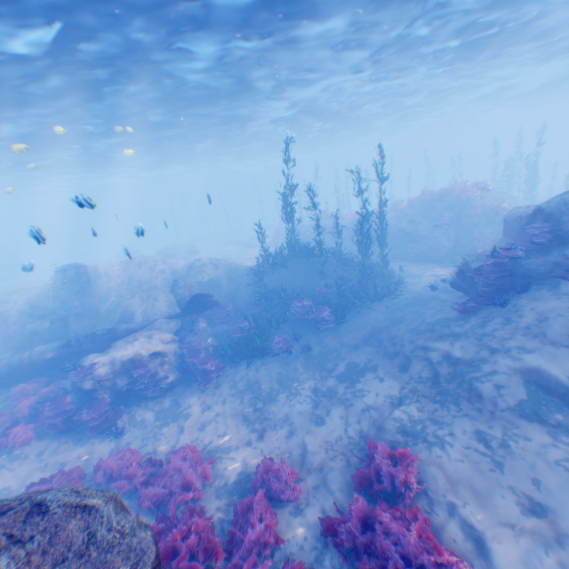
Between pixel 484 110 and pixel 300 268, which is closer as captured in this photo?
pixel 300 268

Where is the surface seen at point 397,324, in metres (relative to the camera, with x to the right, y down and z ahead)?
(4.78, 1.67, 12.00)

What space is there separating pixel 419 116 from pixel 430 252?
29.7m

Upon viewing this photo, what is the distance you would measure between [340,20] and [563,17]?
45.0 ft

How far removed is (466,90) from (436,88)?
5285mm

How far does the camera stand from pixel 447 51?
17.7m

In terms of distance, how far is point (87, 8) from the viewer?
9.22 metres

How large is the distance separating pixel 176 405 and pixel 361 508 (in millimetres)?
8874

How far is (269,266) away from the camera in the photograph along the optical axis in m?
17.4

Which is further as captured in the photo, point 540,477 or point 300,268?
point 300,268

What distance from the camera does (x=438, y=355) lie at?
9.01 metres

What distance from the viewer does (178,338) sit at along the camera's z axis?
46.8ft

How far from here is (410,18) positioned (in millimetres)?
13117

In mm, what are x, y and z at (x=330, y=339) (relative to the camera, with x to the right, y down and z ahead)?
(2083, 2488, 12945)

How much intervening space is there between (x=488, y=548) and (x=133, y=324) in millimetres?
14894

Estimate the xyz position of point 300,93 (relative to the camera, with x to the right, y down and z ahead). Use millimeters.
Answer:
(1219, -14139, 21094)

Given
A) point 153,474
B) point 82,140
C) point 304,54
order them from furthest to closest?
point 82,140
point 304,54
point 153,474

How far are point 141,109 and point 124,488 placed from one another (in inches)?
832

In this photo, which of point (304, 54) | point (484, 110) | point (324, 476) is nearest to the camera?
point (324, 476)

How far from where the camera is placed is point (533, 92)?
34969 millimetres

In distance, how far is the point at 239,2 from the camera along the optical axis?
10133 mm

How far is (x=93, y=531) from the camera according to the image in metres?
3.71

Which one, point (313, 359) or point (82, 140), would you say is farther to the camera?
point (82, 140)
